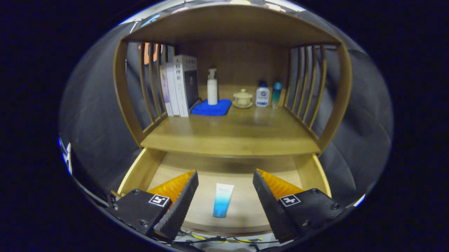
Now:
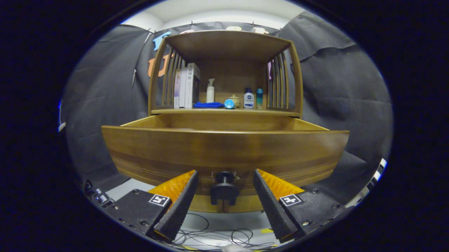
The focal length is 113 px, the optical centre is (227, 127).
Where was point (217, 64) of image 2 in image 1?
[219, 46]
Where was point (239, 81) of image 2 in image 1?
[250, 71]
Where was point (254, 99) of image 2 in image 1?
[270, 96]
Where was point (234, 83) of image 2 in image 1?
[244, 74]
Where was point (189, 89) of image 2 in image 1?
[181, 94]
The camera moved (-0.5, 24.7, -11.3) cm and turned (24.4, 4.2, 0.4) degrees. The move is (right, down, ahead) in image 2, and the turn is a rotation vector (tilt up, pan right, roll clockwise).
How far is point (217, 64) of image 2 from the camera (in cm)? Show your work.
Same point in image 1: (219, 46)
Lens distortion: too large to triangulate
Depth by eye ~ 61.3 cm
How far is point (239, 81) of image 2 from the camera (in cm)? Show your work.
Same point in image 1: (250, 71)
Lens distortion: too large to triangulate
Depth by eye ~ 64.3 cm
